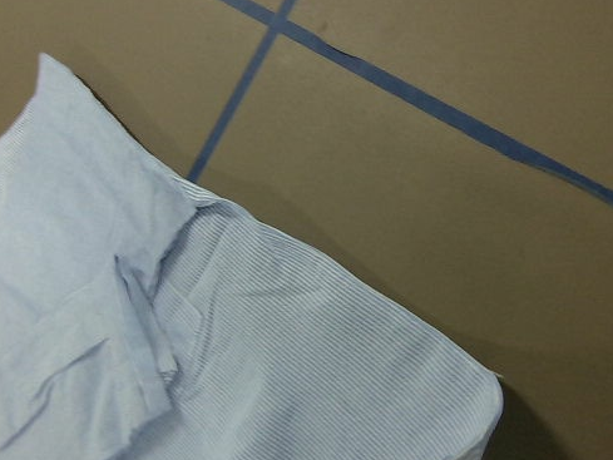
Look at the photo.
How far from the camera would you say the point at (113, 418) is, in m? ~0.411m
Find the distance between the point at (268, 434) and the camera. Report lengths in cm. ~34.1cm
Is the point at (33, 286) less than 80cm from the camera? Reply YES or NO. YES
